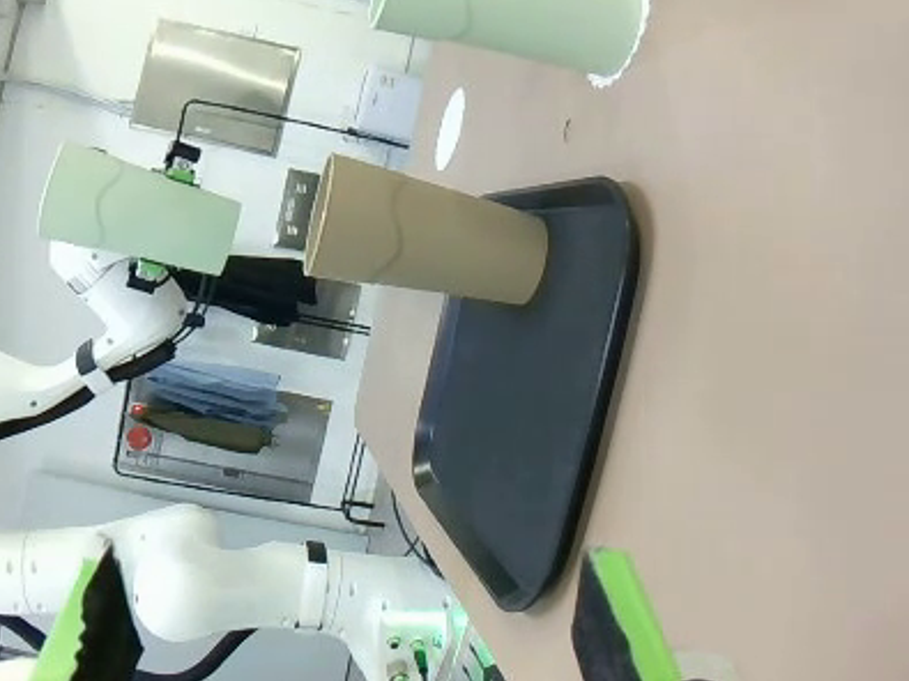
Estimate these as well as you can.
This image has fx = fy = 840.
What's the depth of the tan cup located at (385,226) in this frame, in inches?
20.9 inches.

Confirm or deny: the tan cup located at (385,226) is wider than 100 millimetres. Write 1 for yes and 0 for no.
0

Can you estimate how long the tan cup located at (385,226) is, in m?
0.161 metres.

